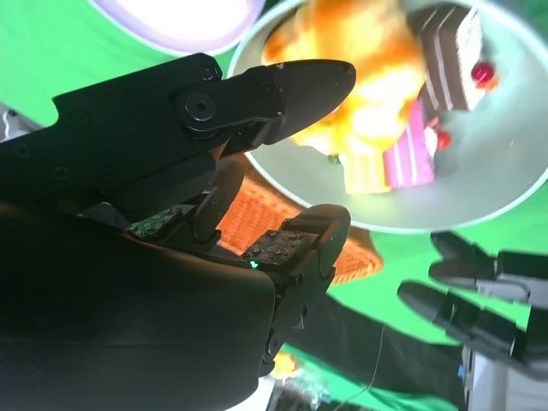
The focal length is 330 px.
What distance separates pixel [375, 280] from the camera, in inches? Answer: Seen from the camera, pixel [375, 280] lies at a depth of 23.2 inches.
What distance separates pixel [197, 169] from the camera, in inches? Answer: Seen from the camera, pixel [197, 169] lies at a depth of 3.0 inches.
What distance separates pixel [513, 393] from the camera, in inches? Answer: Seen from the camera, pixel [513, 393] lies at a depth of 62.8 inches.
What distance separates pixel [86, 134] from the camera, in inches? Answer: Seen from the camera, pixel [86, 134] lies at a depth of 2.6 inches.
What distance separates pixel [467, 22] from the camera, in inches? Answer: Seen from the camera, pixel [467, 22] lies at a depth of 7.4 inches.
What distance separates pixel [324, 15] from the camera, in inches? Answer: Seen from the camera, pixel [324, 15] lies at a depth of 7.1 inches.
